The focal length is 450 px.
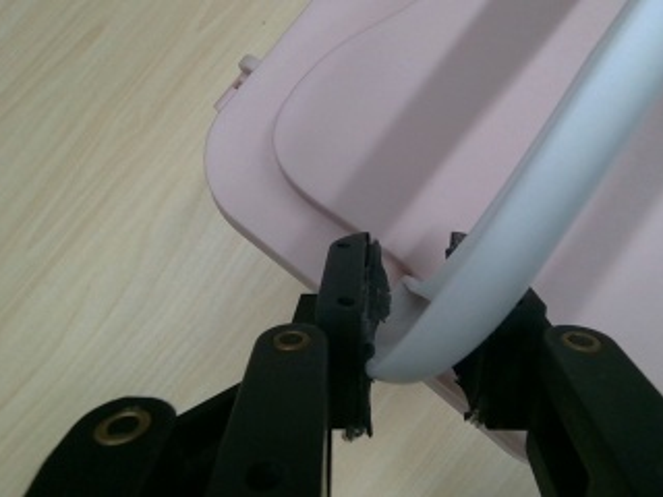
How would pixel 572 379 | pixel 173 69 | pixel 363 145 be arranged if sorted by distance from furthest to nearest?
pixel 173 69 > pixel 363 145 > pixel 572 379

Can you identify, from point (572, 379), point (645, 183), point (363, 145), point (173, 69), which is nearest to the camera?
point (572, 379)

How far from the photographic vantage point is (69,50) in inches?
12.31

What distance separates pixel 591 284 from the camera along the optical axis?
0.107 meters

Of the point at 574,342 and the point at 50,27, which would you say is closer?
the point at 574,342

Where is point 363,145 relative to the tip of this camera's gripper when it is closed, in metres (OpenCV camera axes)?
(-0.010, -0.039, 0.024)

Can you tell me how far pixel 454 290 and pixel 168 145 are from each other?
267 millimetres

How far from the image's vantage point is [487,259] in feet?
0.217

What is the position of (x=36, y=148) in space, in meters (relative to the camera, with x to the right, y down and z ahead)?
(-0.191, -0.065, 0.309)

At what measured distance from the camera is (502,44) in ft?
0.435

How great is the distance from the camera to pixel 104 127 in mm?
303

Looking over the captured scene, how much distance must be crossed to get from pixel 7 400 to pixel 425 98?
0.313 m

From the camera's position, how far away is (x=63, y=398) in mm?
290

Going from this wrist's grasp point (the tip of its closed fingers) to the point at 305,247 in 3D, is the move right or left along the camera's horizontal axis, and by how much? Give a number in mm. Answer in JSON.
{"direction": "left", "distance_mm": 28}

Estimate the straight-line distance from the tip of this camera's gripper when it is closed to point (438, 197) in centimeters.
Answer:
2.9

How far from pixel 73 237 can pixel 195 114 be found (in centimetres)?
10.9

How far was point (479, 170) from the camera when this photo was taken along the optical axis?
0.126 metres

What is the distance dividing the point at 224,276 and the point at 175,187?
0.065 meters

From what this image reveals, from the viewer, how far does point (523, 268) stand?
2.54 inches

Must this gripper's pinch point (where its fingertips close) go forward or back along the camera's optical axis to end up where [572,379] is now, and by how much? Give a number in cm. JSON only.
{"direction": "back", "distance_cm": 5.1}

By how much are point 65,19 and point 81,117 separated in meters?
0.070

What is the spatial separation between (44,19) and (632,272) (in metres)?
0.376

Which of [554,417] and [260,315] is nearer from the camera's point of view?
[554,417]

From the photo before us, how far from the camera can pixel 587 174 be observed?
6.0 centimetres

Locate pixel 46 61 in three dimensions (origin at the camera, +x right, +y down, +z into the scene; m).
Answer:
(-0.188, -0.124, 0.314)

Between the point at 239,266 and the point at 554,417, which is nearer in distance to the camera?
the point at 554,417

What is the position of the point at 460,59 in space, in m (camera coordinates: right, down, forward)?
(0.040, -0.058, 0.134)
